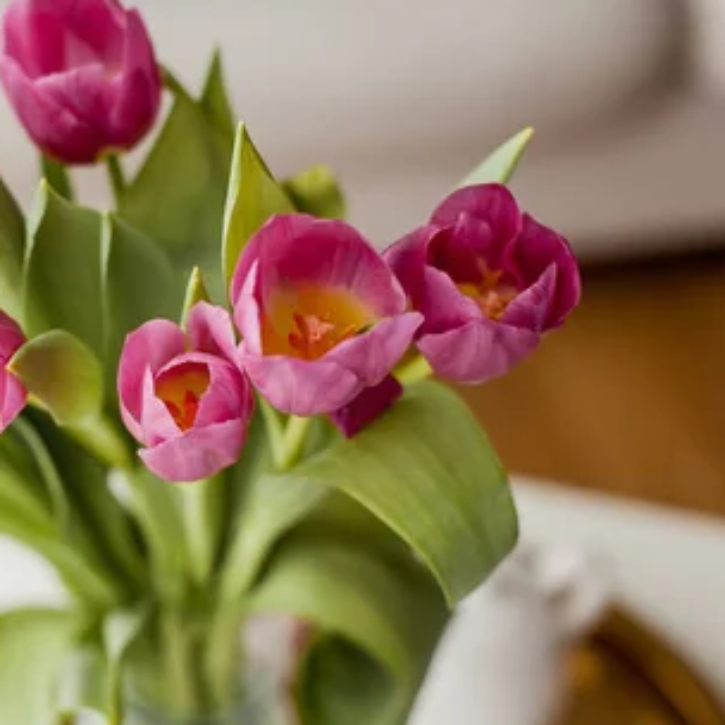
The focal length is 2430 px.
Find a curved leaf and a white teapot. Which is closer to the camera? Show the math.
Curved leaf: at (428, 485), depth ~ 68.8 cm
White teapot: at (504, 664), depth ~ 90.5 cm
Compare the depths: 68.8 < 90.5
Closer to the camera: curved leaf
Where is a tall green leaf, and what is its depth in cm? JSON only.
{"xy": [354, 637], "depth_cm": 78.1}
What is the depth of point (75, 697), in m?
0.788
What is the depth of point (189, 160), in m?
0.754
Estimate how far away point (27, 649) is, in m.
0.811
